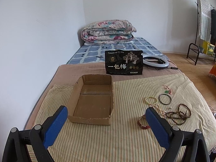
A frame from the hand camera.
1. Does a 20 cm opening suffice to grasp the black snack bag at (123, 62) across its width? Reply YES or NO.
YES.
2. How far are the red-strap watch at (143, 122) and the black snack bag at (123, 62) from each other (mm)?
Around 369 mm.
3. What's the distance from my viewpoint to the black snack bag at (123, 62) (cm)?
Around 57.8 cm.
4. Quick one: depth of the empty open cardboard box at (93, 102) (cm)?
Around 43.1 cm.
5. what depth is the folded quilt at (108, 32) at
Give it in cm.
Around 118.3 cm.
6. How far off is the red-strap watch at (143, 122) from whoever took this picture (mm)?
Around 330 mm.
